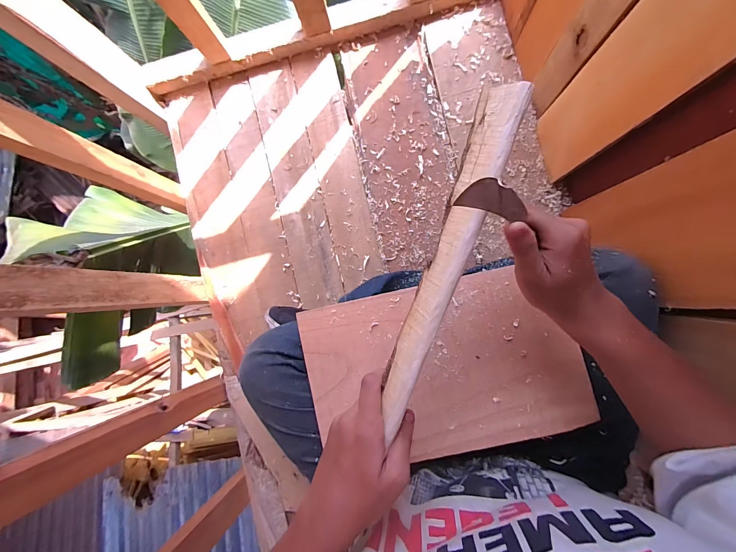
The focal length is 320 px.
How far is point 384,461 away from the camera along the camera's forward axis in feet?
0.915

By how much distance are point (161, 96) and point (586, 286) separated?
0.844 m

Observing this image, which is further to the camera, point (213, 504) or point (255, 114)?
point (255, 114)

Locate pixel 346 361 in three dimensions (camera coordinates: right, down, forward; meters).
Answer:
(-0.027, 0.108, 0.410)

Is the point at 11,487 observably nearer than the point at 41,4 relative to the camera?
Yes

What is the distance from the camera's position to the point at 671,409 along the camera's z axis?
10.65 inches

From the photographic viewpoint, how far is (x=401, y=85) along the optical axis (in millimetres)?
639

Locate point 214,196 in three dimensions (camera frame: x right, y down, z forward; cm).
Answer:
(-32.4, -16.8, 68.3)

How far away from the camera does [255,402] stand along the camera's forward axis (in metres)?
0.436

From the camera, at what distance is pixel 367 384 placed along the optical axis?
299 millimetres

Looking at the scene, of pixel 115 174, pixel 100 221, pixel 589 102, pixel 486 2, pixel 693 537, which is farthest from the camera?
pixel 100 221

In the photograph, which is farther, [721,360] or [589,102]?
[589,102]

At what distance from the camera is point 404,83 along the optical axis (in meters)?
0.639

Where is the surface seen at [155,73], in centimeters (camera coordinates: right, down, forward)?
(-44.7, -42.5, 68.0)

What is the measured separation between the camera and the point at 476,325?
0.402 metres

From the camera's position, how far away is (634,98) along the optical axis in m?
0.376

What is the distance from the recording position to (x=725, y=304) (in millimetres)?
330

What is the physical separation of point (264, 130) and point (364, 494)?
0.661 metres

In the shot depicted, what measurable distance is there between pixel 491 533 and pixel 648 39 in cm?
51.1

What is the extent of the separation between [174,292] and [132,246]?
0.366m

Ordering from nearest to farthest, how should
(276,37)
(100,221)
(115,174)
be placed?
1. (115,174)
2. (276,37)
3. (100,221)

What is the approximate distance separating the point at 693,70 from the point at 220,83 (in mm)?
753

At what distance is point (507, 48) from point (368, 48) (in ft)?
0.877
